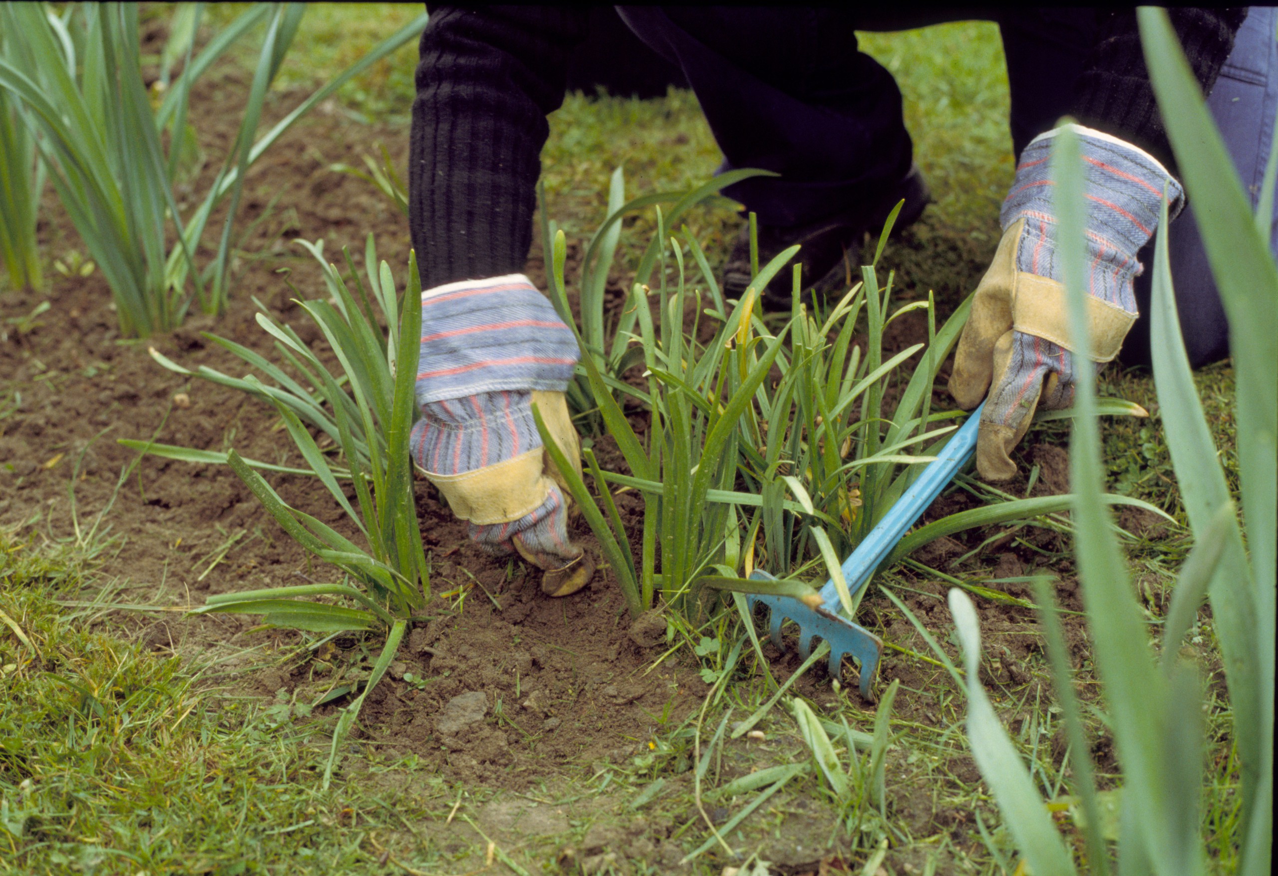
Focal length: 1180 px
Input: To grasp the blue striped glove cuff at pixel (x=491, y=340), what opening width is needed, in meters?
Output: Around 0.103 m across.
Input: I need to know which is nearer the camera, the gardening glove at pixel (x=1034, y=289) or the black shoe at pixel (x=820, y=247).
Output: It looks like the gardening glove is nearer.
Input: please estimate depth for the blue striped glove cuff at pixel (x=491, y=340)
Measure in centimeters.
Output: 78.0 cm from the camera.
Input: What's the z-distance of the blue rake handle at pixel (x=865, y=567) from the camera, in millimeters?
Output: Estimated at 710 mm.
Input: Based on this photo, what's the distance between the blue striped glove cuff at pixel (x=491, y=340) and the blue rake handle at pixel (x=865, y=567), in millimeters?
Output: 284 mm
